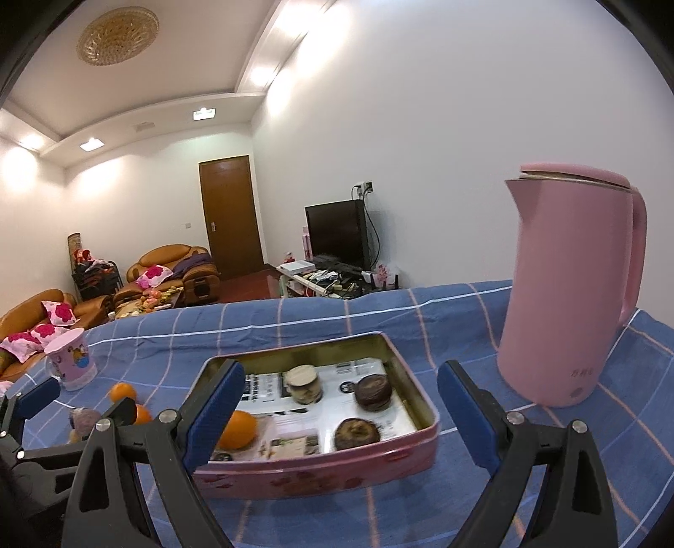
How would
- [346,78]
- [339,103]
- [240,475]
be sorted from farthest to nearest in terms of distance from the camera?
1. [339,103]
2. [346,78]
3. [240,475]

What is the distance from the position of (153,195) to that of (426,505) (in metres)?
4.689

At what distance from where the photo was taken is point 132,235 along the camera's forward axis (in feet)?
10.316

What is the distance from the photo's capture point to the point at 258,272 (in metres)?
4.455

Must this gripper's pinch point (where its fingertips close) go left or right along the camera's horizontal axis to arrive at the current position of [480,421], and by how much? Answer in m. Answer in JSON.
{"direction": "right", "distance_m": 0.046}

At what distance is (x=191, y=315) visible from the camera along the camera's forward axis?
35.7cm

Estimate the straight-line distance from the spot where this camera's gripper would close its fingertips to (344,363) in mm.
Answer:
169

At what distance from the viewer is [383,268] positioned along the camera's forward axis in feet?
5.041

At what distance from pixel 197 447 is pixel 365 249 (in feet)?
5.170

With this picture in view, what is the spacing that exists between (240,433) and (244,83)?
3847 millimetres

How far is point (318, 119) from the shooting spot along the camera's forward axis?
6.251 ft

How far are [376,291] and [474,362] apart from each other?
114.8cm

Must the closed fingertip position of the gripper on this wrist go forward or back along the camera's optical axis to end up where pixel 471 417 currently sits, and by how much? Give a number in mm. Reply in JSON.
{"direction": "back", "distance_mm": 54}

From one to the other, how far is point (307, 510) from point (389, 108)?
166.5 cm

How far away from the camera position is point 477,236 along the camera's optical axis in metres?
1.032

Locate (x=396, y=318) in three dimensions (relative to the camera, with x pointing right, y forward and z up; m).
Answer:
(0.071, 0.314, -0.035)

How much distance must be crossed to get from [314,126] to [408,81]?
1.193 metres

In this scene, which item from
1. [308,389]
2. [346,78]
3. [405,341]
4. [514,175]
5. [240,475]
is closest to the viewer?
[240,475]

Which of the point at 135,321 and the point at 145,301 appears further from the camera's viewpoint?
the point at 145,301

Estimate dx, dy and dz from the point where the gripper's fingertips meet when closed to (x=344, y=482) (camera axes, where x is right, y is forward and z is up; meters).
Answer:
(0.003, 0.012, -0.094)

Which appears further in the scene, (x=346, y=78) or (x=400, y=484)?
(x=346, y=78)

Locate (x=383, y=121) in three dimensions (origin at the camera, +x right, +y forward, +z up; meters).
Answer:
(0.265, 1.304, 1.012)

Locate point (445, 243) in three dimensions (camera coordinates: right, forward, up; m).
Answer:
(0.529, 1.204, 0.233)

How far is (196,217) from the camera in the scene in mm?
3700

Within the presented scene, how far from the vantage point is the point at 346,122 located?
1603 mm

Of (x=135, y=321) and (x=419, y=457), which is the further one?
(x=135, y=321)

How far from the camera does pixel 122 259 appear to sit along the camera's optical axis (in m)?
3.100
